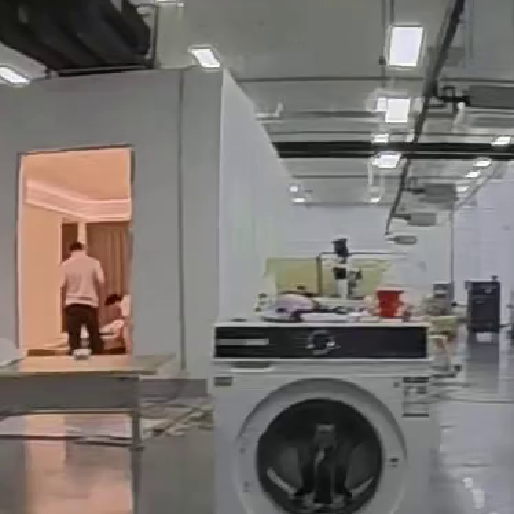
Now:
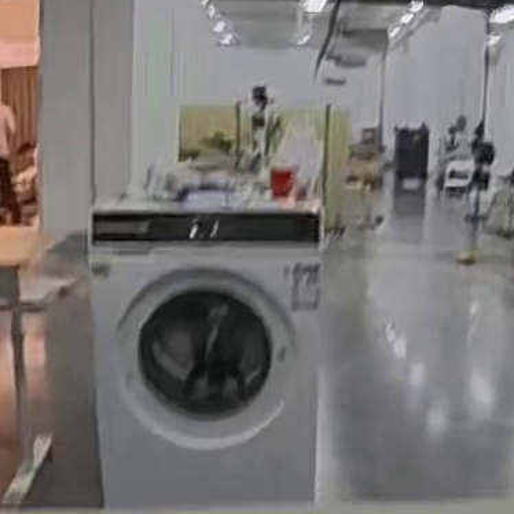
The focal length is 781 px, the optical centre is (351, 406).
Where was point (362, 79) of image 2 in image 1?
[432, 236]
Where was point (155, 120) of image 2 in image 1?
[242, 270]
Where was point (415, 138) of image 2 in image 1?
[487, 291]
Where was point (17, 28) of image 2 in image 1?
[105, 183]
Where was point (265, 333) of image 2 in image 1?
[377, 443]
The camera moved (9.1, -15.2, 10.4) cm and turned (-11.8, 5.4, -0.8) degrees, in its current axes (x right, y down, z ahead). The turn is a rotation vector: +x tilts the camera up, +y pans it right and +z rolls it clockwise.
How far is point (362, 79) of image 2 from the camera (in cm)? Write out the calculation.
In image 1: (432, 236)
Lens distortion: too large to triangulate
Depth by eye: about 745.2 cm
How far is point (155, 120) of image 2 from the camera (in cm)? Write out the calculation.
In image 1: (242, 270)
Lens distortion: too large to triangulate
Depth by eye: about 683.8 cm
